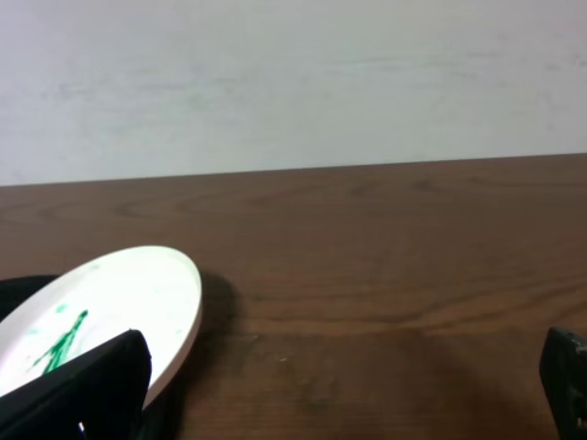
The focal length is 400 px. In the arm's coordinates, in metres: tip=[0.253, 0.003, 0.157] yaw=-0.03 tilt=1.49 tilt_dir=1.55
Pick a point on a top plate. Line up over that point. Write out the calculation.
Top plate: at (133, 289)
Going straight down, the gripper lands: below the image
Offset right in the image ≈ -0.193 m
Offset up in the image ≈ 0.203 m
Image right, in the arm's axes = (cos(yaw), sin(yaw)) = (cos(-0.03), sin(-0.03)) = (1.000, -0.030)
Image up, in the arm's axes = (-sin(yaw), cos(yaw)) = (0.030, 1.000)
Move = offset right × image right + offset up × image up = -0.193 × (1.000, -0.030) + 0.203 × (0.030, 1.000) = (-0.187, 0.209) m
Goal = tip + move = (0.253, 0.003) + (-0.187, 0.209) = (0.066, 0.212) m
Distance to move = √((-0.187)² + 0.209²) = 0.280 m
Already lined up (within 0.02 m)? 0.280 ≥ 0.02, so no
